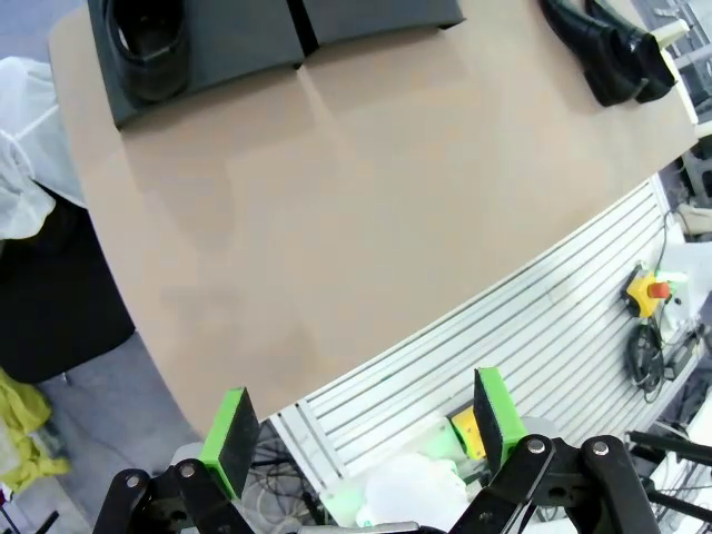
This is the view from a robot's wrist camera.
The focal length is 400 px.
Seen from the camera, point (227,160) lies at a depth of 424 mm.
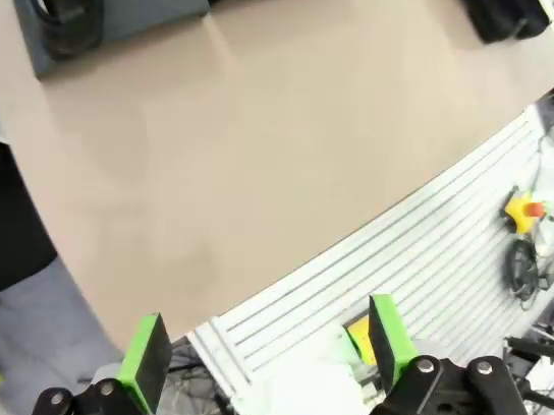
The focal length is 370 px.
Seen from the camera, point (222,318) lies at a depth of 591 mm.
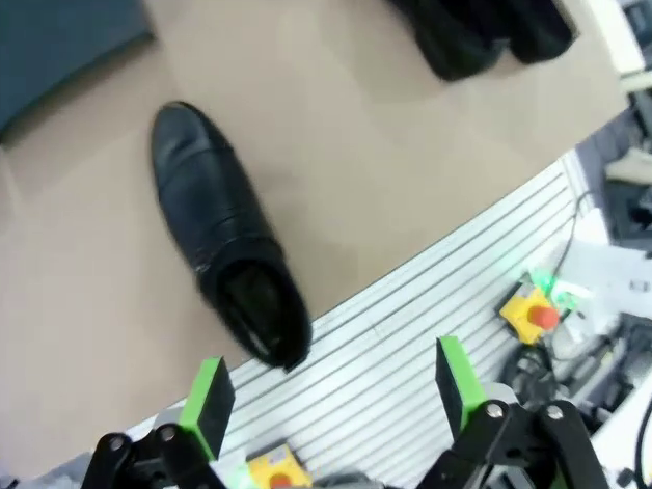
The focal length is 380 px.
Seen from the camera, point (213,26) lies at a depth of 349 mm.
